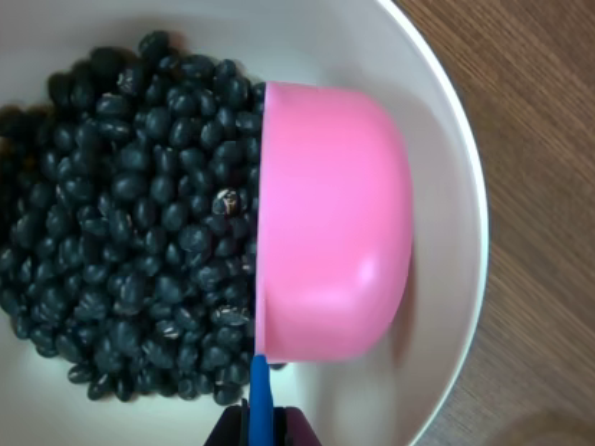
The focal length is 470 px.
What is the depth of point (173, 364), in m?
0.17
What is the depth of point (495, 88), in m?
0.23
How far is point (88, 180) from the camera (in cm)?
15.4
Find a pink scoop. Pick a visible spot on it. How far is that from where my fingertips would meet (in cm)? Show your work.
Where the fingertips would meet: pixel (264, 429), depth ≈ 9.5 cm
Pink scoop: pixel (335, 222), depth ≈ 10.6 cm
Forward = object depth - fingertip depth = 10.6 - 9.5 = 1.1 cm
Right of the fingertips ≈ 1.6 cm
Down from the fingertips ≈ -4.3 cm
Total distance = √(forward² + right² + down²) = √(1.1² + 1.6² + (-4.3)²) = 4.7 cm
